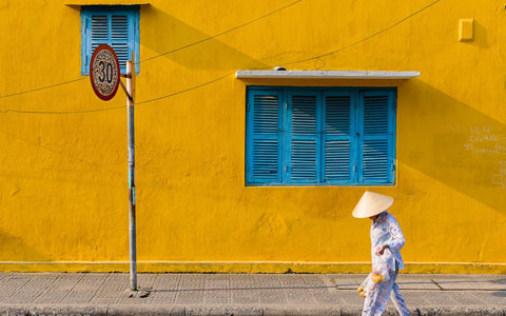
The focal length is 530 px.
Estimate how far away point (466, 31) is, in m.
8.461
